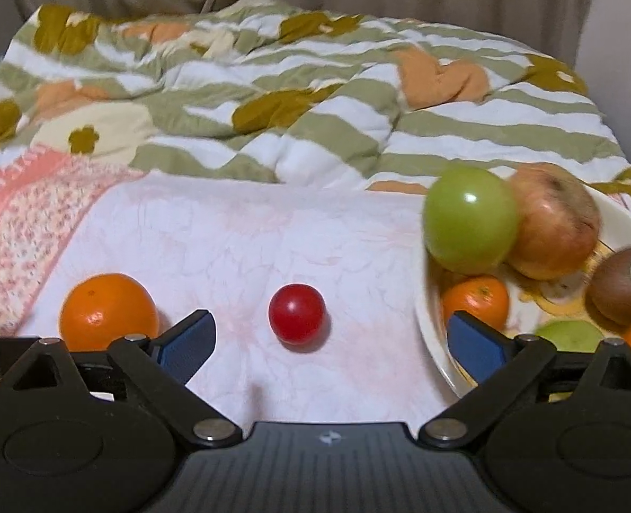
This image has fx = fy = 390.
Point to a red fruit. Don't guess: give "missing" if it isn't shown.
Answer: (297, 313)
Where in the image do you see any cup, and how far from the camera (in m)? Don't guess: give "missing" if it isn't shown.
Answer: missing
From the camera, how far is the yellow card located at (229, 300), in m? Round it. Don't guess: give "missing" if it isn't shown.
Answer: missing
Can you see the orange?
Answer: yes
